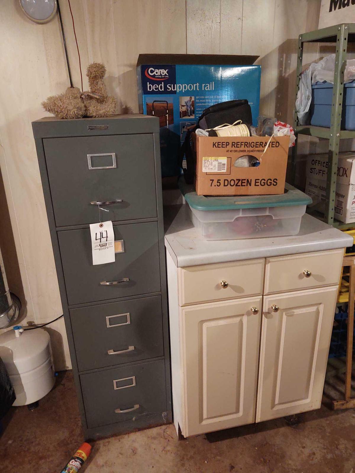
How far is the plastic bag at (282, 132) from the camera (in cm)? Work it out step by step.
Edges: (273, 125), (295, 140)
Physical size ≈ 10.0 cm
Size in pixels = √((295 − 273)² + (140 − 125)²) = 27 px
Focal length ≈ 350 px
Depth = focal length × physical size / size in pixels = 350 × 10.0 / 27 = 129.6 cm
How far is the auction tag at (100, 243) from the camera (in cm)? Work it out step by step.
Edges: (101, 222), (104, 264)
Physical size ≈ 16.1 cm
Size in pixels = √((104 − 101)² + (264 − 222)²) = 42 px
Depth = focal length × physical size / size in pixels = 350 × 16.1 / 42 = 134.2 cm
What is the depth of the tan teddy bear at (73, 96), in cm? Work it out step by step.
Edges: (42, 102), (116, 102)
Physical size ≈ 29.4 cm
Size in pixels = 116 − 42 = 74 px
Depth = focal length × physical size / size in pixels = 350 × 29.4 / 74 = 139.1 cm
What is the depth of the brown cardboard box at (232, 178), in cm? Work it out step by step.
Edges: (195, 165), (287, 166)
Physical size ≈ 34.3 cm
Size in pixels = √((287 − 195)² + (166 − 165)²) = 92 px
Depth = focal length × physical size / size in pixels = 350 × 34.3 / 92 = 130.5 cm
